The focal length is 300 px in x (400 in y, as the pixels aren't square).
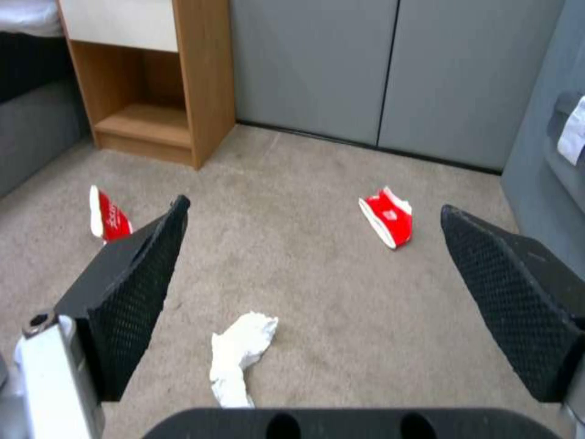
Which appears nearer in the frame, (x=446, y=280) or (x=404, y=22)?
(x=446, y=280)

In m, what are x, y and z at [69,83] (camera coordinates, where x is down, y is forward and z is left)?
(-0.352, 0.986, 0.755)

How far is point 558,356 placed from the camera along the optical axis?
0.230 ft

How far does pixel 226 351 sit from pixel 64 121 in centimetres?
91.4

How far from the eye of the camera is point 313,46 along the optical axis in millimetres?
995

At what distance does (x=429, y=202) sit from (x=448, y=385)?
46.0 centimetres

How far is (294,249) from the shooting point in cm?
72.4

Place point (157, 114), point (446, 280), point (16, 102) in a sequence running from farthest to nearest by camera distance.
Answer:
1. point (157, 114)
2. point (16, 102)
3. point (446, 280)

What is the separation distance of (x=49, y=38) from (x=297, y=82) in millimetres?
772

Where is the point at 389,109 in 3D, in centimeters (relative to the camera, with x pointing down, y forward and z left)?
(-28.9, 100.2, -32.6)

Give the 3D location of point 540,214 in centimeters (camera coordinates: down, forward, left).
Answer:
(-1.6, 68.7, -57.9)

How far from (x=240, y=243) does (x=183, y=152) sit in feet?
1.233

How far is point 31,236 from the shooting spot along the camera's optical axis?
0.736 m

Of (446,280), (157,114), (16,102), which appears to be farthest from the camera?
(157,114)

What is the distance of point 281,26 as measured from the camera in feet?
3.284

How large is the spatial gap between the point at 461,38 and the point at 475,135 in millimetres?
235

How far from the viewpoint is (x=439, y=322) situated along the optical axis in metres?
0.587

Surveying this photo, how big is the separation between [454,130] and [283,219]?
2.040ft

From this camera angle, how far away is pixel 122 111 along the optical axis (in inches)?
42.03

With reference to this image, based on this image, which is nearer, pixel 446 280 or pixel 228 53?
pixel 446 280

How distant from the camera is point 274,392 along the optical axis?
1.615ft

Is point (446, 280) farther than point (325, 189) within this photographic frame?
No

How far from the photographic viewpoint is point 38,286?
63.4cm
